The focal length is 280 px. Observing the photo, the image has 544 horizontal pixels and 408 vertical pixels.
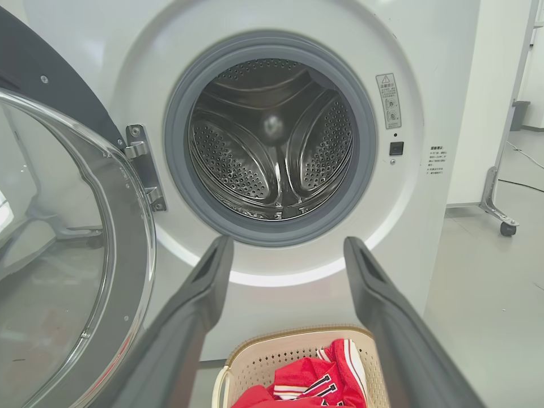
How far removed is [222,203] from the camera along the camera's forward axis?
498mm

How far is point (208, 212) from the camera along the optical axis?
1.644 feet

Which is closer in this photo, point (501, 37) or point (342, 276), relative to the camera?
point (342, 276)

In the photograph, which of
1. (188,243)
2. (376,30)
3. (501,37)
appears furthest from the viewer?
(501,37)

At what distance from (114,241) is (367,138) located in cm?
38.7

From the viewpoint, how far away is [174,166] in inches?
18.48

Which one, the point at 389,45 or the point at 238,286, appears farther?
the point at 238,286

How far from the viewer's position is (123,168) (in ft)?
0.99

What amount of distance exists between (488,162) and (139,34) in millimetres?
1285

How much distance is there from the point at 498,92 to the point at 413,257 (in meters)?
0.90

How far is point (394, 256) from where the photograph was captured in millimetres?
510

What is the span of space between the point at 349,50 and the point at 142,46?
0.29m

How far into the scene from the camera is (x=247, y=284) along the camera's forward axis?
1.811 feet

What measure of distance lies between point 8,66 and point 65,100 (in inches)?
2.38

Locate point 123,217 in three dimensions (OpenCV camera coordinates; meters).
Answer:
(-0.175, 0.017, 0.337)

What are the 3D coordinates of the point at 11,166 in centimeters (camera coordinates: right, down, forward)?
(-24.5, -3.5, 26.8)

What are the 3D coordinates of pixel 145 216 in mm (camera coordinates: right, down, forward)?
(-142, 15, 320)

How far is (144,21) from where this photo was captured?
381 millimetres

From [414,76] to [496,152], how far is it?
38.39 inches

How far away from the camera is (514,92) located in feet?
3.14

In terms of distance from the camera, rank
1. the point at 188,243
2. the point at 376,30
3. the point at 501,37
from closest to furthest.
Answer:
the point at 376,30 → the point at 188,243 → the point at 501,37

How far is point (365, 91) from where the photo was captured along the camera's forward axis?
1.352 ft

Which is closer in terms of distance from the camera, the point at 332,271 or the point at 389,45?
the point at 389,45
